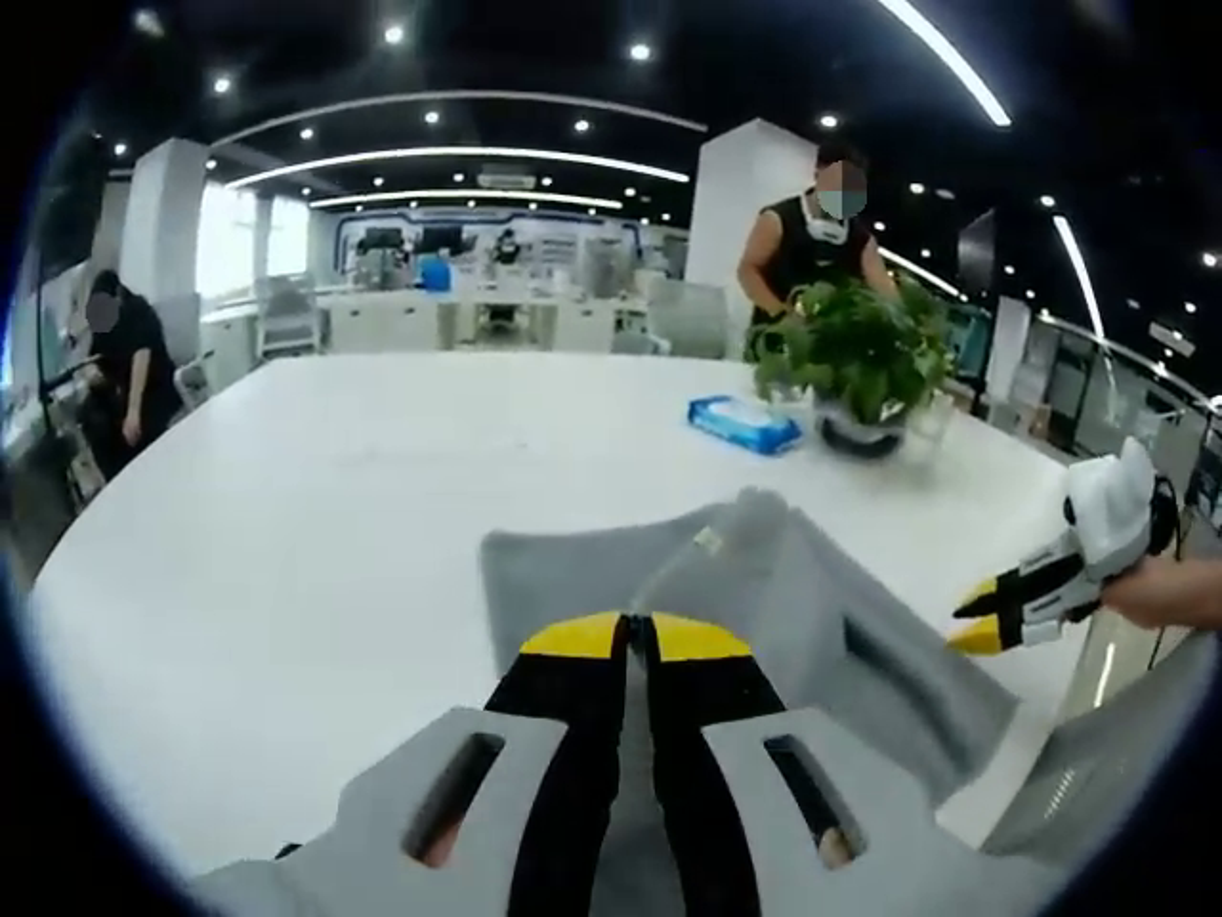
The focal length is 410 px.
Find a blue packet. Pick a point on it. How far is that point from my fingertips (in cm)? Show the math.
Where the fingertips would meet: pixel (619, 600), depth ≈ 12.4 cm
Blue packet: pixel (732, 419), depth ≈ 61.5 cm
Ahead = object depth − fingertip depth = 61.5 − 12.4 = 49.1 cm
Right of the fingertips ≈ 16.6 cm
Down from the fingertips ≈ -8.9 cm
Total distance = √(ahead² + right² + down²) = √(49.1² + 16.6² + (-8.9)²) = 52.6 cm
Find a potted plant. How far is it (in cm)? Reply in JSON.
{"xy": [871, 354], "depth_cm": 52.9}
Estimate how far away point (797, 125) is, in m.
2.65
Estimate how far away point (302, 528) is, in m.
0.28
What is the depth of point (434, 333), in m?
2.33
